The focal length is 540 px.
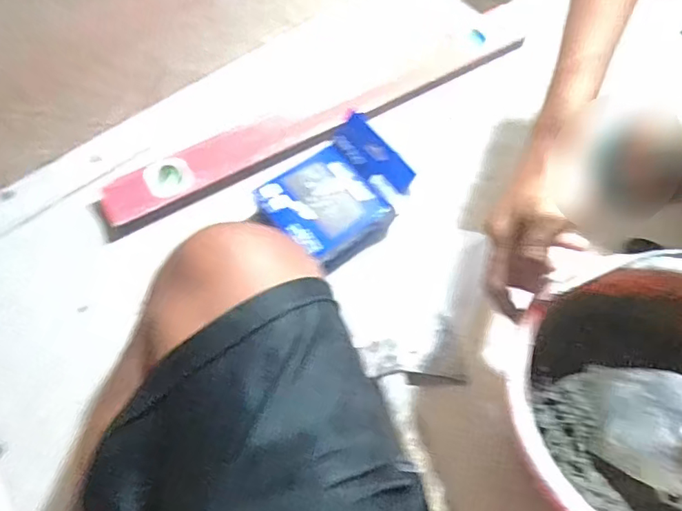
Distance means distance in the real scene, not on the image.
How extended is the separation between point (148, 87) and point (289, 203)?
26.5cm

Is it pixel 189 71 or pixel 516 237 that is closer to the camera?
pixel 516 237

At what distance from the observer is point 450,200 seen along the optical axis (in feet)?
2.173

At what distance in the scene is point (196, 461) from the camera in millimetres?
369

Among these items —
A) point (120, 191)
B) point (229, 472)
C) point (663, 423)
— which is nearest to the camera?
point (229, 472)

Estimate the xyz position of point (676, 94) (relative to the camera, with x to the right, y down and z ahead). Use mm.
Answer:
(462, -221, 746)

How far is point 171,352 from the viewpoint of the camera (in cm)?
38.3

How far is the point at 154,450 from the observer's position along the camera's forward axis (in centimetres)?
38.0

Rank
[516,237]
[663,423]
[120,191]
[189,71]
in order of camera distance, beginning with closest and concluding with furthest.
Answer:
1. [516,237]
2. [663,423]
3. [120,191]
4. [189,71]

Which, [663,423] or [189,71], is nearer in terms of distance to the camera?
[663,423]

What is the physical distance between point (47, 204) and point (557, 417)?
0.594 meters

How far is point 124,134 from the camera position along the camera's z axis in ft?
2.223

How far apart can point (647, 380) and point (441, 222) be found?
279 millimetres

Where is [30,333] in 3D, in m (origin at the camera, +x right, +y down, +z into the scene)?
(-0.322, 0.081, 0.562)

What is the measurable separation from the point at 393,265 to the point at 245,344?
0.280 metres

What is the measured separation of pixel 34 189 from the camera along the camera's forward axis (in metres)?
0.634

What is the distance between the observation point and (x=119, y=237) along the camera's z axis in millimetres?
613

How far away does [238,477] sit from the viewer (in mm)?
362

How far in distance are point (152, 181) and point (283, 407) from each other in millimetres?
362

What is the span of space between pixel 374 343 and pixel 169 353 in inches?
9.03

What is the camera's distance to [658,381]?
1.476 ft

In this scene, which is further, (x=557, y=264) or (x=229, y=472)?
(x=557, y=264)

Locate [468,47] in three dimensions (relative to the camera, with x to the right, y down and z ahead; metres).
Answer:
(0.169, -0.277, 0.721)
